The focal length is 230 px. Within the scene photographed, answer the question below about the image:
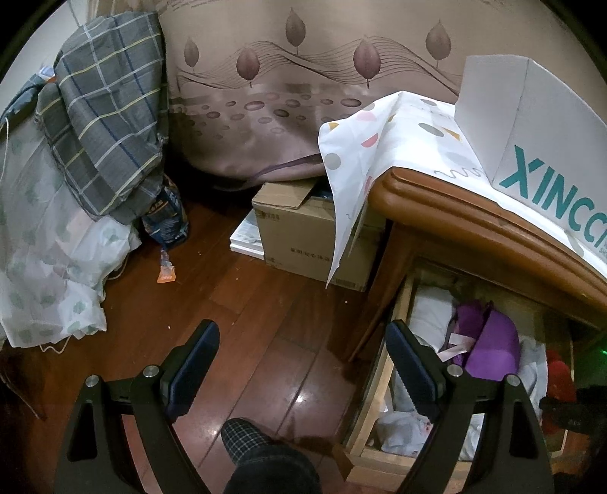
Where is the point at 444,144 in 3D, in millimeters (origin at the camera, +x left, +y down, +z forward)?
(-140, -112, 183)

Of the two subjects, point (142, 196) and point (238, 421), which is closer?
point (238, 421)

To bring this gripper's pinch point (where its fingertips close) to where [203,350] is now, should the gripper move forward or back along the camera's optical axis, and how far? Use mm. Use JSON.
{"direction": "back", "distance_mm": 44}

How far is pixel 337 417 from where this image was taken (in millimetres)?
439

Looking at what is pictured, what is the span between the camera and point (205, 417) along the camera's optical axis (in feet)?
1.421

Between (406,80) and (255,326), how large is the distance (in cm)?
69.4

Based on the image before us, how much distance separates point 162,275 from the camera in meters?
0.698

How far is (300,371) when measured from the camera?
516 mm

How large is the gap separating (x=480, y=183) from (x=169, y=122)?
935 millimetres

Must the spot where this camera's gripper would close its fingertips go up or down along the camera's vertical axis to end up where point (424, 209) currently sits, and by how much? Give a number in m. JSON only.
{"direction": "up", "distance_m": 0.067}

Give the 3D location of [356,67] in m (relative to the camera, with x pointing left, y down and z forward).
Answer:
(-0.111, -0.393, 0.358)

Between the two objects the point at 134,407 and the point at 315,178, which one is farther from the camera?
the point at 315,178

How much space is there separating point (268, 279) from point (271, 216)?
0.706 ft

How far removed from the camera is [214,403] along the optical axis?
459 millimetres

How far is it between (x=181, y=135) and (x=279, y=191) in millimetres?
444

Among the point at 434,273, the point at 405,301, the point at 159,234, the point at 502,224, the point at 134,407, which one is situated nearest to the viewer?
the point at 134,407

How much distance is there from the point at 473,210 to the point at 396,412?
0.734 feet

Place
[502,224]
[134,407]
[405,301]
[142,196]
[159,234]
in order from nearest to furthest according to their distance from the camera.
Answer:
1. [134,407]
2. [502,224]
3. [405,301]
4. [142,196]
5. [159,234]

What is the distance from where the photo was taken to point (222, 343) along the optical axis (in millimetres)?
561

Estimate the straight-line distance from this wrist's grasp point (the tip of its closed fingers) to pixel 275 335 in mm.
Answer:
480

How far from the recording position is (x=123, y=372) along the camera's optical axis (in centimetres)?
47.9

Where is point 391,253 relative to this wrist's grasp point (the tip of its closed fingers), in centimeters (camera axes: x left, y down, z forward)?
(-8.8, -3.9, 9.2)

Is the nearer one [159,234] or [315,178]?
[315,178]

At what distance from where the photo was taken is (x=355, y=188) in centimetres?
40.1

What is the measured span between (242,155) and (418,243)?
579 millimetres

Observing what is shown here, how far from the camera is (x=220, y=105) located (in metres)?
0.504

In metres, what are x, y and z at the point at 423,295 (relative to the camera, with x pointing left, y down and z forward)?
(-0.165, 0.052, 0.288)
